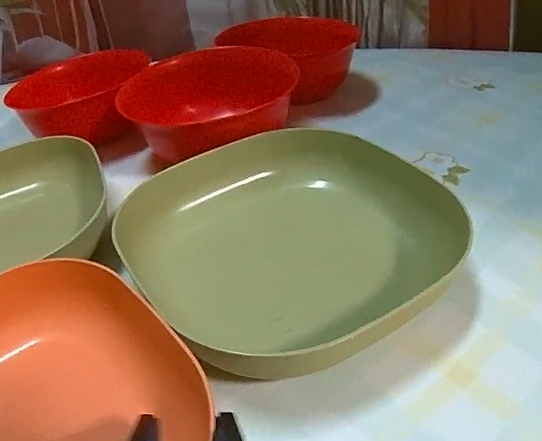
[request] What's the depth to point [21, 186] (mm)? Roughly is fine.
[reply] About 326 mm
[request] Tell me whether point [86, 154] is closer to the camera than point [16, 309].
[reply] No
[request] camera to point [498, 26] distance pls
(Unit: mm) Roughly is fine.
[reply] About 557 mm
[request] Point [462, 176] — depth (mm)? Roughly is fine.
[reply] About 309 mm
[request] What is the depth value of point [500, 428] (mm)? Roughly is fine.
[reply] About 168 mm
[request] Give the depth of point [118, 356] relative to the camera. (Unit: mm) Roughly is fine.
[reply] About 178 mm
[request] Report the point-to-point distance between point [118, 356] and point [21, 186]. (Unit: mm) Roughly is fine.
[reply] About 201 mm
